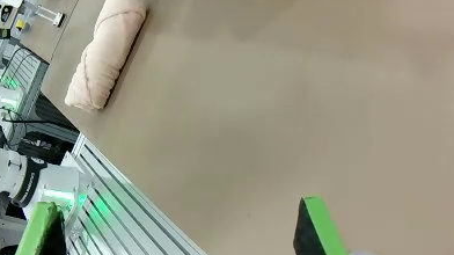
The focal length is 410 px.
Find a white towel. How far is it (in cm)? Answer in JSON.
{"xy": [121, 17], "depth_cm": 68.8}
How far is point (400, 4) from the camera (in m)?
0.326
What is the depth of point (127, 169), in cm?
59.6
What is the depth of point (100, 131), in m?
0.718
